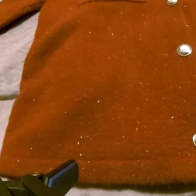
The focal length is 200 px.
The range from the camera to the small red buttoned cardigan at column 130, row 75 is 8.6 in.
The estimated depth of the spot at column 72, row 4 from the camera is 12.0 in.
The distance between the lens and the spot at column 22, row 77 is 10.5 in.
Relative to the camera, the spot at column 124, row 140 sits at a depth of 7.4 in.
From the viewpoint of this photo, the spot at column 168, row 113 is 7.4 in away.
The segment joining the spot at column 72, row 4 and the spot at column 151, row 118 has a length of 9.0 in.
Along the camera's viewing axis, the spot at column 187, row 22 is 9.4 in out.
